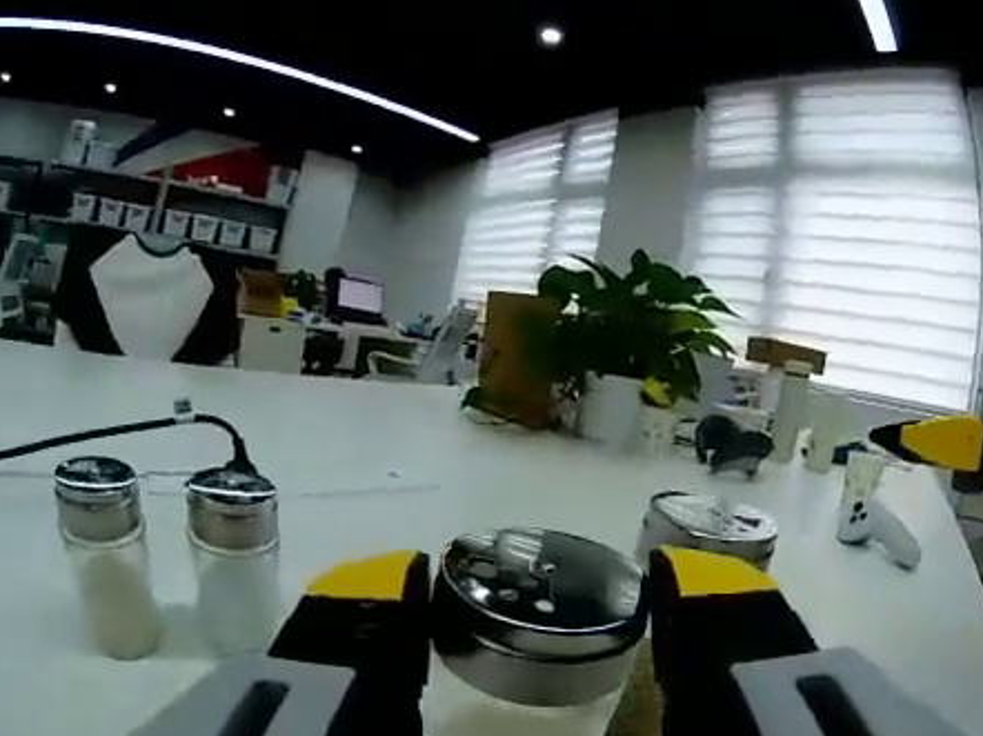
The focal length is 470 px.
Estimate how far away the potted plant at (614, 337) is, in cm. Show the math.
Real size ~ 32.1 cm
Opposite edges: (554, 380), (698, 278)
Size in pixels = sqrt((698 - 554)**2 + (380 - 278)**2) = 176 px
Distance = focal length * real size / size in pixels = 470 * 32.1 / 176 = 85.7 cm
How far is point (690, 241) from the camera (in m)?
2.582
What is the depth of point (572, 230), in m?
3.342
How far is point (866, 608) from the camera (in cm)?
28.3
